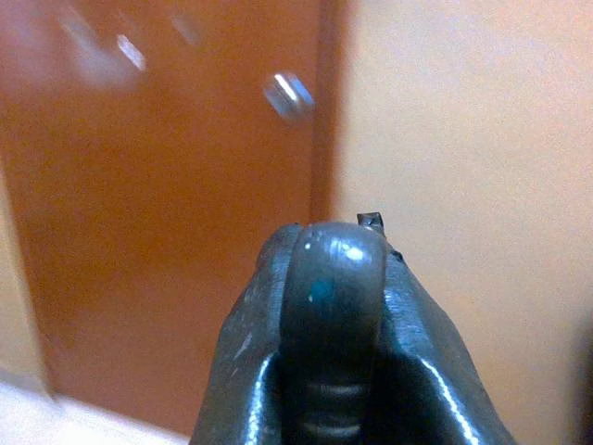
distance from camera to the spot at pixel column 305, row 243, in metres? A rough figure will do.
0.06 metres.

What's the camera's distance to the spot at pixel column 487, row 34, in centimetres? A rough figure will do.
51 centimetres.

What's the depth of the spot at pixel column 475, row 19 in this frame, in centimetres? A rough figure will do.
51 centimetres.

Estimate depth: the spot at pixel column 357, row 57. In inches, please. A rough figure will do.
23 inches.

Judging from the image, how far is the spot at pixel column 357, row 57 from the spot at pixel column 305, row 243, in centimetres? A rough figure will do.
58 centimetres.

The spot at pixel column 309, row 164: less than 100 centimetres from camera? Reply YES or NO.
YES.

